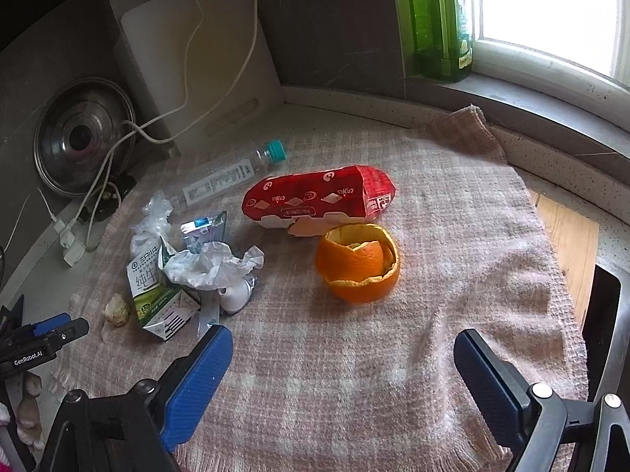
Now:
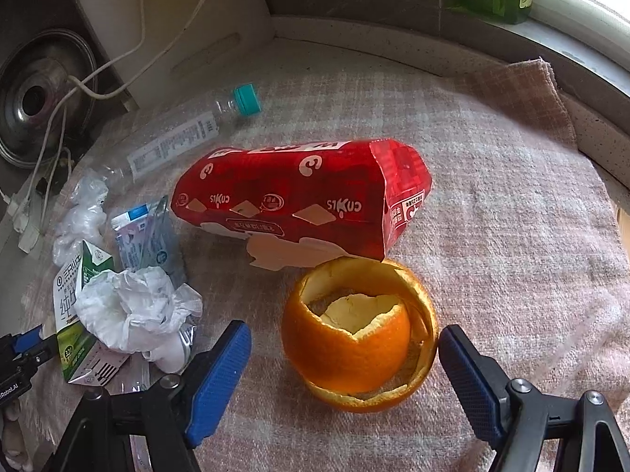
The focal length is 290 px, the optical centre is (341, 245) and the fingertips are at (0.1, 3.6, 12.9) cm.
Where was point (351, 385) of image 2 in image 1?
[352, 277]
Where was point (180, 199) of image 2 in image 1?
[249, 202]
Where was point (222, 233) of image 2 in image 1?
[272, 225]
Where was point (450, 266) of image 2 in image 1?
[409, 233]
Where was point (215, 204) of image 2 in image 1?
[275, 201]
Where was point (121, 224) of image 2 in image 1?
[188, 229]
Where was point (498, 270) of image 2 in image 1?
[439, 233]
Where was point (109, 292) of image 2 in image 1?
[191, 261]
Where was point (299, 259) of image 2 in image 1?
[322, 229]
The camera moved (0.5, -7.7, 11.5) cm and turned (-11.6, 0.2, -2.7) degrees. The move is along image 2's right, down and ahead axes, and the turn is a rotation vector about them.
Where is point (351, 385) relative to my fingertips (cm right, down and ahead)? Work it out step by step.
In image 1: (352, 277)
Lens distortion: too large to triangulate
Estimated depth ~ 10.6 cm
Right of the camera ~ 0.4 cm
Down from the camera ~ 5.6 cm
Offset = (right, down, depth) - fingertips = (0.4, 5.6, 10.6) - (0.1, 3.6, 12.9) = (0.3, 2.0, -2.3) cm
If I closed now, would that point be between the fingertips? maybe
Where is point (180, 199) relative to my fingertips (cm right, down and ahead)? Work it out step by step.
In image 1: (249, 202)
Lens distortion: too large to triangulate
Estimated depth ~ 15.4 cm
Right of the camera ~ -9.8 cm
Down from the camera ~ -2.8 cm
Offset = (right, down, depth) - fingertips = (-9.8, -2.8, 15.4) - (0.1, 3.6, 12.9) = (-9.9, -6.4, 2.5) cm
If I closed now, would that point be between the fingertips? no
